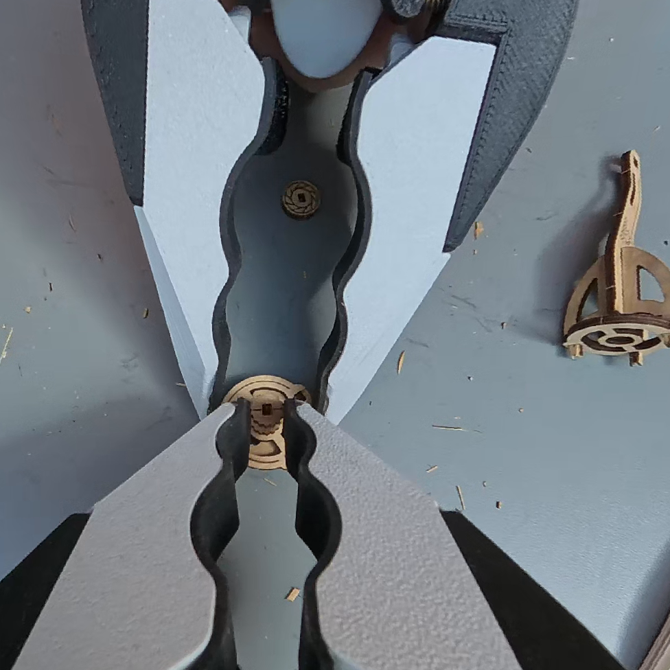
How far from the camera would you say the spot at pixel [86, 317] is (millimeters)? 174
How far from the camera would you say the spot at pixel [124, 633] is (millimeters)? 64
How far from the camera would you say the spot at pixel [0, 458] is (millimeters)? 153
